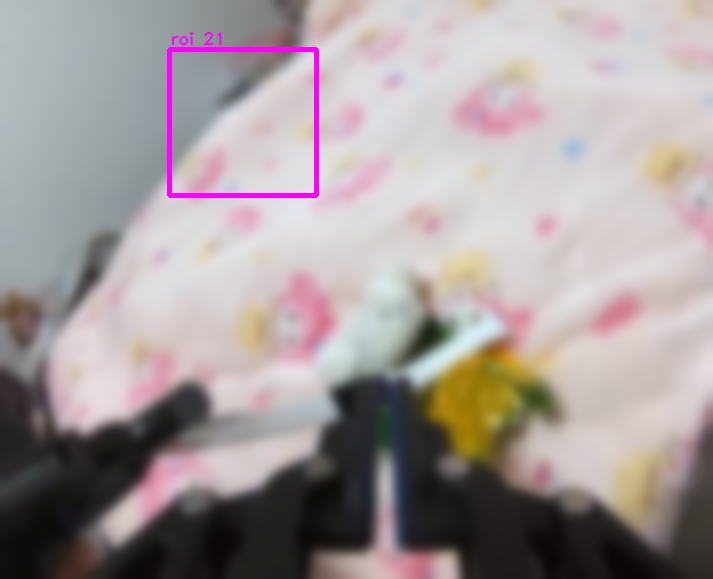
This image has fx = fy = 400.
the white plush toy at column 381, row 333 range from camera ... 264 millimetres
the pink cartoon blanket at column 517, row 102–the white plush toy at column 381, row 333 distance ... 246 millimetres
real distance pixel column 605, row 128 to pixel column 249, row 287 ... 350 millimetres
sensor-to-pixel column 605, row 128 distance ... 254 millimetres
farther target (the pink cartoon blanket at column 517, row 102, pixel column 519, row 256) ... The pink cartoon blanket at column 517, row 102
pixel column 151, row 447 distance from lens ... 149 millimetres
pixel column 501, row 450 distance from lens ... 205 millimetres
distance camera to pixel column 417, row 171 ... 356 millimetres
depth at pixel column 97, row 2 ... 1276 millimetres
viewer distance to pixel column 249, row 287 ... 377 millimetres
